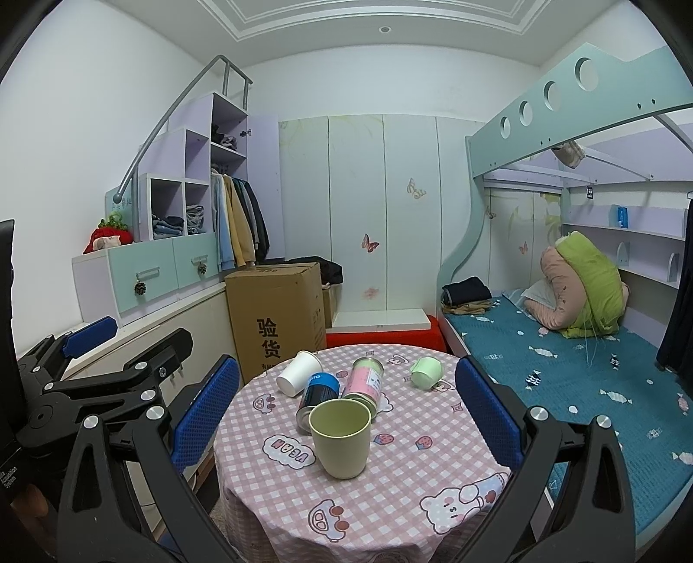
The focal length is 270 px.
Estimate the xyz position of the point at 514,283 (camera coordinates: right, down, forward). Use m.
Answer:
(1.324, 0.007, 1.802)

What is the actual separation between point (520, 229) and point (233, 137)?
2302mm

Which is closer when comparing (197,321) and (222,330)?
(197,321)

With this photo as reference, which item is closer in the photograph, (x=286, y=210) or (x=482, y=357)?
(x=482, y=357)

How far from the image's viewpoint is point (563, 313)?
43.65 inches

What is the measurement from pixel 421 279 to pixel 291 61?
2.081 metres

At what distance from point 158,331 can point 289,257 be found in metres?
1.221

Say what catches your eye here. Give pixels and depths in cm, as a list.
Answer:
- white paper cup (299, 373): 51.7 cm
- small green cup (427, 371): 49.0 cm

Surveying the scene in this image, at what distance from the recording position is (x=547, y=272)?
1347 millimetres

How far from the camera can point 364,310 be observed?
1.965 meters

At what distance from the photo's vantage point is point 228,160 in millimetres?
1658

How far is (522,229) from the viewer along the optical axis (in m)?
1.709

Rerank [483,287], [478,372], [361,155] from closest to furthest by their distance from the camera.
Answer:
[478,372] → [483,287] → [361,155]

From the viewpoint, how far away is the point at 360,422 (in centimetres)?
32.4

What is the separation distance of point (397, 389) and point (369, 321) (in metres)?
1.219

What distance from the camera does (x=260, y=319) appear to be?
4.203 feet

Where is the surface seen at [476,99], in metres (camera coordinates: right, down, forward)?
(1.027, -1.437, 1.560)

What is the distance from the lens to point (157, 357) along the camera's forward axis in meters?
0.111
